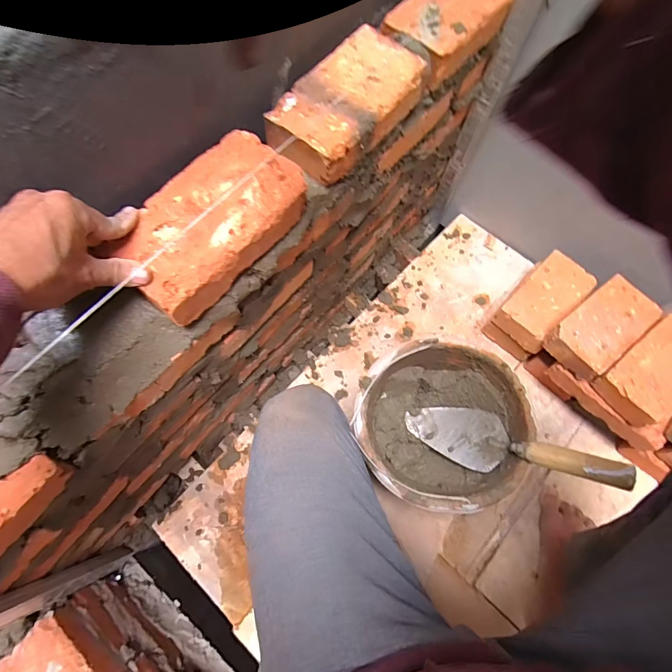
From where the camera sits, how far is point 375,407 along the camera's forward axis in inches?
25.01

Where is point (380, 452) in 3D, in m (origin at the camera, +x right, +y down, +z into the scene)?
(0.071, 0.183, 0.602)

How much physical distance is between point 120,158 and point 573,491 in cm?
82.6

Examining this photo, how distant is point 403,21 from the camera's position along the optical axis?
48.5cm

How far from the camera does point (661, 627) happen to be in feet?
1.098

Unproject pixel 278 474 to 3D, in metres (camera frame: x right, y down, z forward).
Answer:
(-0.065, 0.157, 0.432)

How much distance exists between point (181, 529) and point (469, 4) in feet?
2.887

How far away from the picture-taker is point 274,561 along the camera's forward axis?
389 mm

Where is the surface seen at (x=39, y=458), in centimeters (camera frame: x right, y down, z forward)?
(-27.1, 11.2, 35.0)

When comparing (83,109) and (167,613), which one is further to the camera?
(167,613)

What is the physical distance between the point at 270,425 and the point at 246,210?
0.251 meters

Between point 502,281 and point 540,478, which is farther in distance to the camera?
point 502,281

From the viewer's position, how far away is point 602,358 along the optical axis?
0.614 meters

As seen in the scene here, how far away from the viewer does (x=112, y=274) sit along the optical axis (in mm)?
322

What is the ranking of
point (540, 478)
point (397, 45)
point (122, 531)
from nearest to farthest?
point (397, 45) < point (122, 531) < point (540, 478)

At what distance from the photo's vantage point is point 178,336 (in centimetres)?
39.3

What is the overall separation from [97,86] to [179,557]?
0.654 m

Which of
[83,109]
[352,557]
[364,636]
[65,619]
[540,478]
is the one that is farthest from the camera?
[540,478]

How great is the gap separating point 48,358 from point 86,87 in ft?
0.745

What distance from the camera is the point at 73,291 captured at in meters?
0.288

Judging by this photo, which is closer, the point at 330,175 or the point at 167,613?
the point at 330,175

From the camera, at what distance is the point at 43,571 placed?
46.6 cm

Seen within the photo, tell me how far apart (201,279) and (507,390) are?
1.575 ft
